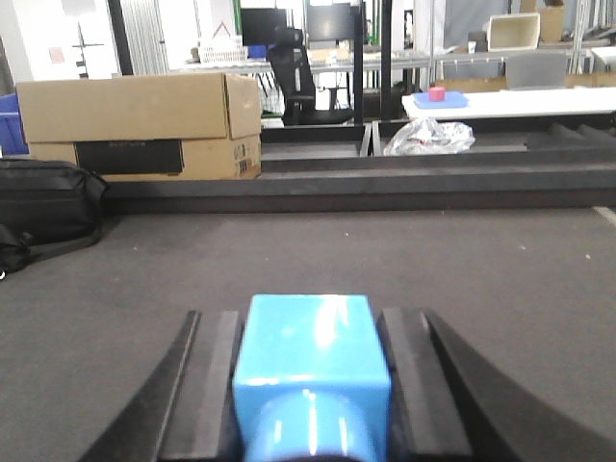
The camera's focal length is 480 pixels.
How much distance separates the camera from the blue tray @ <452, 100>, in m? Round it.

2.19 meters

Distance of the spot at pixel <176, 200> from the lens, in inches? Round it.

41 inches

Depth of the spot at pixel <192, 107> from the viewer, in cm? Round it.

97 centimeters

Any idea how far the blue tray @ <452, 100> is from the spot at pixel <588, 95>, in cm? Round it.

57 centimeters

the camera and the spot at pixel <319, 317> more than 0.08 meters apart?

Yes

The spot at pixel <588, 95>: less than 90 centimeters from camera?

No

